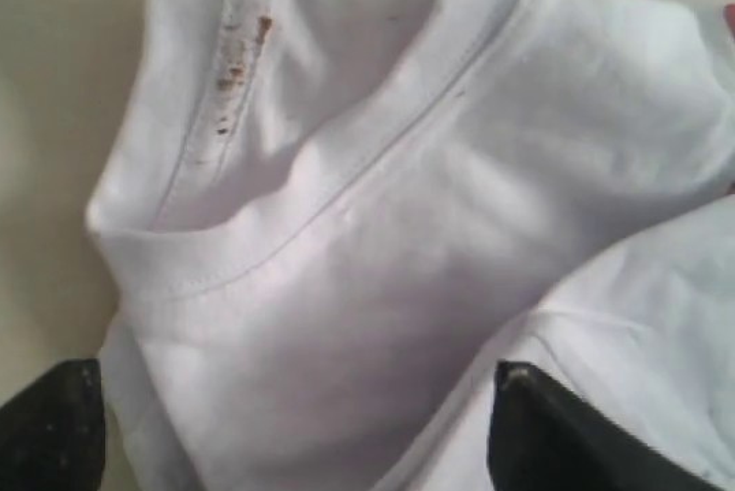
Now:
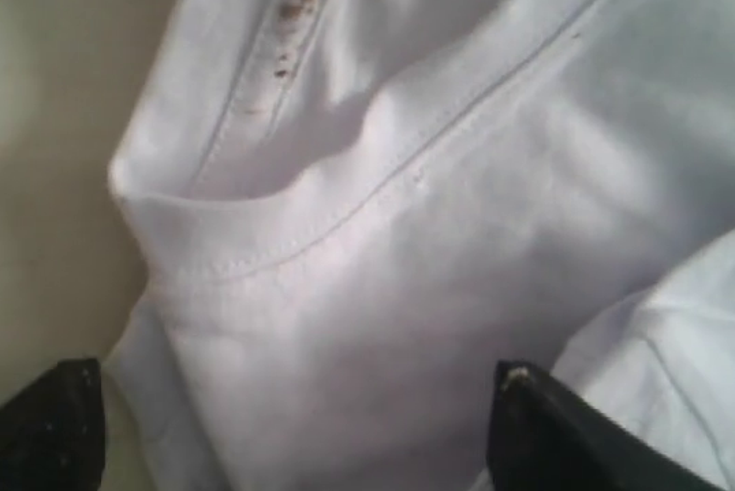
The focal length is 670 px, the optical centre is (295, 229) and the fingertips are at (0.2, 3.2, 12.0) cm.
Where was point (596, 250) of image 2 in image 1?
[499, 268]
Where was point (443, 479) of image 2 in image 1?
[372, 461]
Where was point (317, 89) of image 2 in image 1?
[254, 142]
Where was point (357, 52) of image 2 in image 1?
[284, 113]
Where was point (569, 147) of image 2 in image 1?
[468, 183]
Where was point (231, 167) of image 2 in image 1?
[186, 207]
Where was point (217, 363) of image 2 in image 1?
[178, 366]
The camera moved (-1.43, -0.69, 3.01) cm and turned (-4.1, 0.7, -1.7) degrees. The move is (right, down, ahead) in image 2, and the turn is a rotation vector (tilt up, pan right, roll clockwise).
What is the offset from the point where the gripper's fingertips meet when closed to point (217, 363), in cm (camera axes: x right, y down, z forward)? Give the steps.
Match in image 1: (178, 366)
Lens distortion: small
With the camera's turn undone = (178, 366) rotated by (4.1, -0.7, 1.7) degrees = (168, 313)
Disparity in y = 313 - 363 = -50 px
Pixels from centre = 313 - 229 = 84 px
Depth = (focal length * move down - pixels from centre * move ahead) / disparity = (670 * (-0.69) - 84 * 3.01) / (-50) = (-462.3 - 252.84) / (-50) = -715.14 / (-50) = 14.3 cm
Right of the camera = (x - centre x) * depth / focal length = (217 - 295) * 14.3 / 670 = -1.7 cm
Down from the camera = (y - centre y) * depth / focal length = (363 - 229) * 14.3 / 670 = 2.9 cm
Offset = (right, down, depth) - fingertips = (-1.7, 2.9, 14.3) - (0.2, 3.2, 12.0) = (-1.9, -0.3, 2.3) cm
Between the fingers? no
